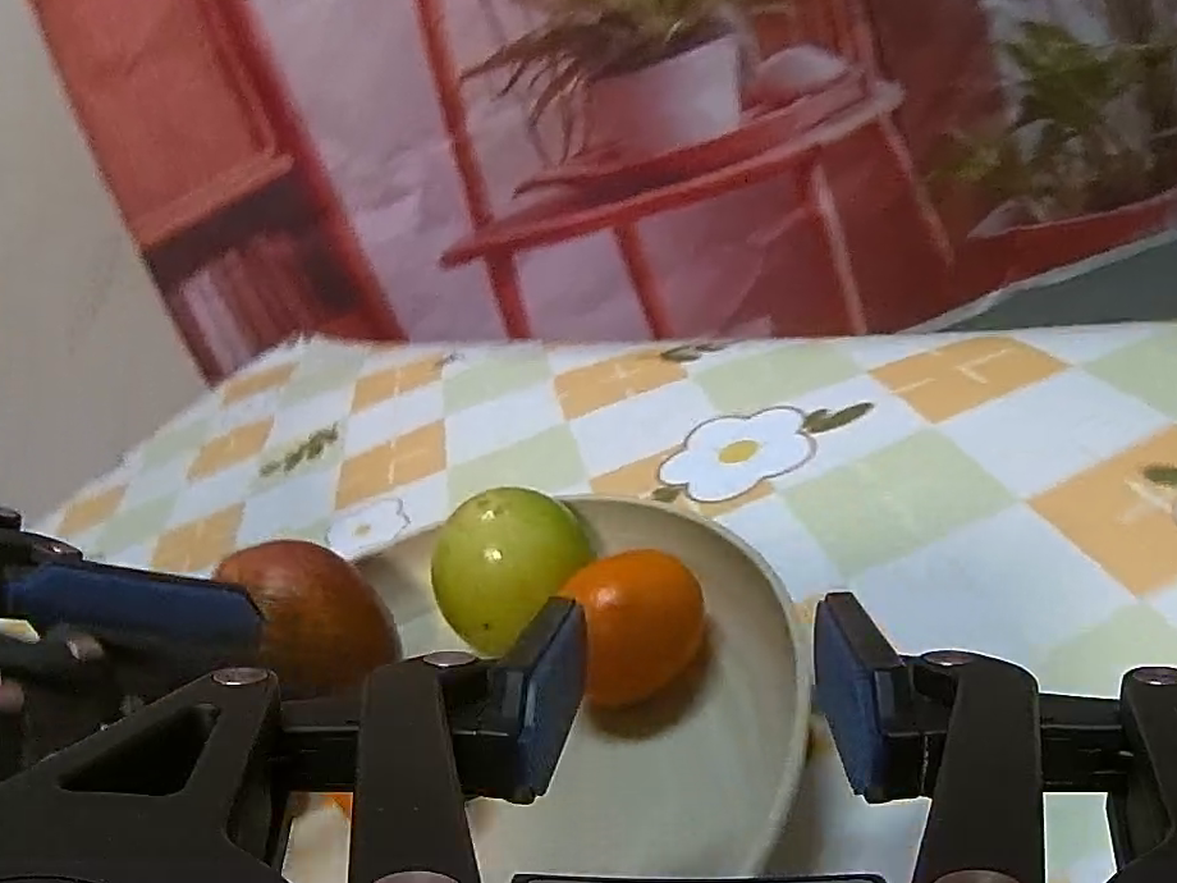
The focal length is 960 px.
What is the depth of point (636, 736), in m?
0.216
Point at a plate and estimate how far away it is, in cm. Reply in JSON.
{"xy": [681, 782], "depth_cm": 19.8}
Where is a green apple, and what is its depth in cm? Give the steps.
Pixel: (511, 545)
Endpoints: (445, 619), (555, 499)
Size in the image = √((555 - 445)² + (619 - 499)²) = 163 px
Actual size ≈ 4.4 cm
Depth = focal length · actual size / size in the image = 960 · 4.4 / 163 = 25.9 cm
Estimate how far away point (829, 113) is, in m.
0.879
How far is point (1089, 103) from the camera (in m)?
0.918
